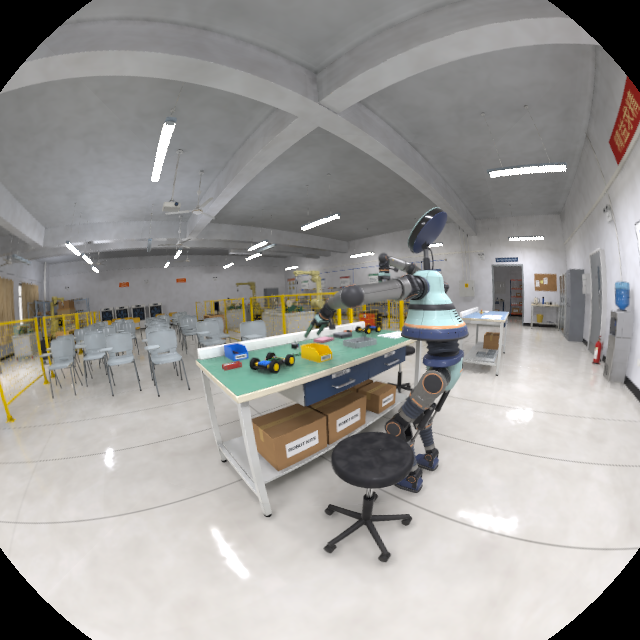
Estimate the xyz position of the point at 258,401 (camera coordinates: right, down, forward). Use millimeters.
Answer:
(-703, 932, 2537)

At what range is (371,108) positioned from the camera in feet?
7.960

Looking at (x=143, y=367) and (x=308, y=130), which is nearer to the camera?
(x=308, y=130)

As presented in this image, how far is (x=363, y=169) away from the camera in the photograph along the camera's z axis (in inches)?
174.24

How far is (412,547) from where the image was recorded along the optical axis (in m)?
0.687

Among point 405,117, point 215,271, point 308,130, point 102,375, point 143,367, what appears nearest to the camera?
point 308,130

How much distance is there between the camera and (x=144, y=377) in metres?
3.127

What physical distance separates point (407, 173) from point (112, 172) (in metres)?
5.716

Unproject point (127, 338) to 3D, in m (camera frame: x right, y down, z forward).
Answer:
(-2.925, 0.281, 2.758)

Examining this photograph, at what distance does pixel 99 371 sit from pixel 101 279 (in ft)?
30.881

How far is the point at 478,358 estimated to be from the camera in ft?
9.582

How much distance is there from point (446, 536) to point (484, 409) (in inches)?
61.92

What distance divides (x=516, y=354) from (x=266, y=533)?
477.1 cm

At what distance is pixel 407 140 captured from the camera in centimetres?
317.4

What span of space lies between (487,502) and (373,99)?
4.351m

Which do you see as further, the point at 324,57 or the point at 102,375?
the point at 102,375

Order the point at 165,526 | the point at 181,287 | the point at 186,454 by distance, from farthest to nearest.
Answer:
the point at 181,287
the point at 186,454
the point at 165,526

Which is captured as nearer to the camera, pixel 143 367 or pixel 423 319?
pixel 423 319

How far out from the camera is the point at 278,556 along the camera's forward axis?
697 millimetres

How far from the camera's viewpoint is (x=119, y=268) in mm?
9154

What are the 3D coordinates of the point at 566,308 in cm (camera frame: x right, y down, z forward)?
(658.9, -30.7, 385.1)

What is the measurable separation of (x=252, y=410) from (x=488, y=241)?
9.126 m

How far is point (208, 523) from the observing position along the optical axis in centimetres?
84.5
